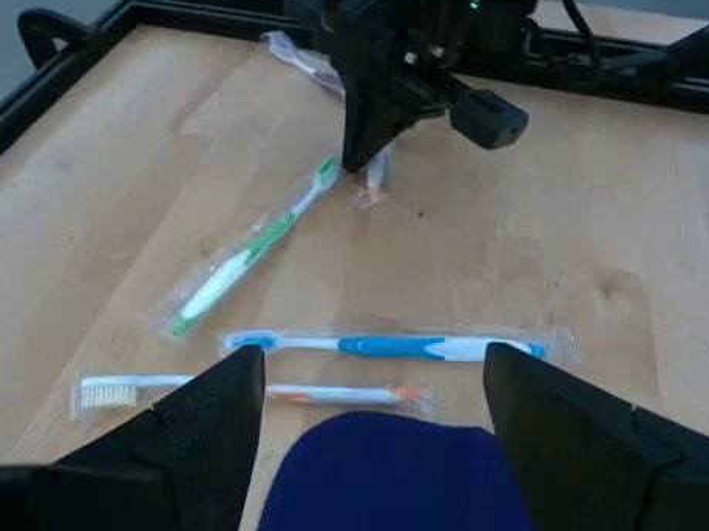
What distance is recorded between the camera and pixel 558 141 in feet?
1.369

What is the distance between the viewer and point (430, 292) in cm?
31.9

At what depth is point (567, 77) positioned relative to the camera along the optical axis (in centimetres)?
45.1

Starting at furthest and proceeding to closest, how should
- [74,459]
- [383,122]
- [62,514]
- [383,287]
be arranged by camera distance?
[383,122] → [383,287] → [74,459] → [62,514]

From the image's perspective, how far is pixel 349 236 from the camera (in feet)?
1.128

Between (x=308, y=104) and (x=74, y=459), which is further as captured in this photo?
(x=308, y=104)

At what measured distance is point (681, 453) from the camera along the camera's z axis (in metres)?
0.063

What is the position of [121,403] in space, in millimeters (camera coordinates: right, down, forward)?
(-127, 75, 262)

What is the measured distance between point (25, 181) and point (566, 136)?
0.427 meters

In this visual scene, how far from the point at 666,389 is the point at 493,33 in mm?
327

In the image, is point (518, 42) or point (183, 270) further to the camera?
point (518, 42)

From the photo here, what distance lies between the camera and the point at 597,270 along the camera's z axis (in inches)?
13.21

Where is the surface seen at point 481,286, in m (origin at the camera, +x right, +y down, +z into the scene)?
(0.080, 0.013, 0.323)

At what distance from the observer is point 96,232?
0.336 metres

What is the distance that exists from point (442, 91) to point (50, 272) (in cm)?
27.6

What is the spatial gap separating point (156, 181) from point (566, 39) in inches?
15.05

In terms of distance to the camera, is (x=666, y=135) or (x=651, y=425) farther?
(x=666, y=135)

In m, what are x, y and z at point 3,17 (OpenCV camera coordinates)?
(-1.619, -1.146, 2.209)

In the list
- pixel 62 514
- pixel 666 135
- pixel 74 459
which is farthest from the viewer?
pixel 666 135

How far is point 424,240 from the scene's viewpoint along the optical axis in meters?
0.345

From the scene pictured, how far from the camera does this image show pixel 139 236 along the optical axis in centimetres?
33.5

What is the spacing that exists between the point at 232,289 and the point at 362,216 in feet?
0.345

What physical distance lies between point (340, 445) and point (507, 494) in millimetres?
84
